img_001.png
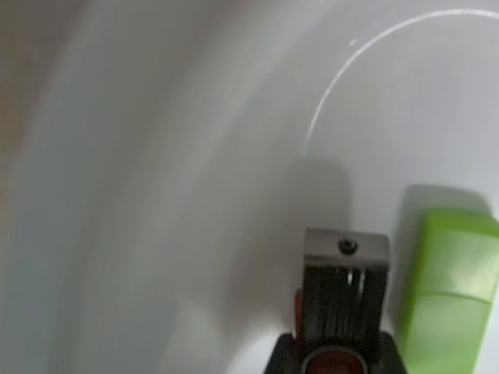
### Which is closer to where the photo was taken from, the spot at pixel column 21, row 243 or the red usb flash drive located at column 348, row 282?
the red usb flash drive located at column 348, row 282

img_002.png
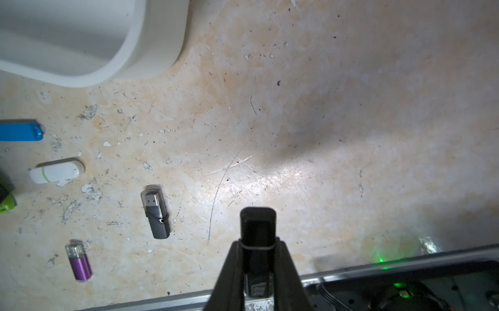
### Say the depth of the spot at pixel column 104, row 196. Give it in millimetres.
approximately 192mm

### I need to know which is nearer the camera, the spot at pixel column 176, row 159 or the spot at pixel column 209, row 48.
the spot at pixel column 209, row 48

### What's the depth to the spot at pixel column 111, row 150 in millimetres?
approximately 177mm

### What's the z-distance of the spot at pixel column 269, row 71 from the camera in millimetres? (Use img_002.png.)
approximately 147mm

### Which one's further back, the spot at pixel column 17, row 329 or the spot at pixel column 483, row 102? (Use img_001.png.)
the spot at pixel column 17, row 329

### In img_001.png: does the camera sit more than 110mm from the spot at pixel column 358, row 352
no

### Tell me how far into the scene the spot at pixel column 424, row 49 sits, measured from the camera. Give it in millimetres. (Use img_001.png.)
approximately 72mm

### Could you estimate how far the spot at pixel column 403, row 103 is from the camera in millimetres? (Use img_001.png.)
approximately 78mm

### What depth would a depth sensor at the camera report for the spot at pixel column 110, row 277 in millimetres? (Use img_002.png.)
approximately 223mm

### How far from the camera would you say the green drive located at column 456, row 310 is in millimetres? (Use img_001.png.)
approximately 85mm

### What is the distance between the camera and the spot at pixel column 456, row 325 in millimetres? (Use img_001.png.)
approximately 86mm

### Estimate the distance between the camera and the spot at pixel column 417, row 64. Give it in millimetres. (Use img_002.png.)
approximately 137mm

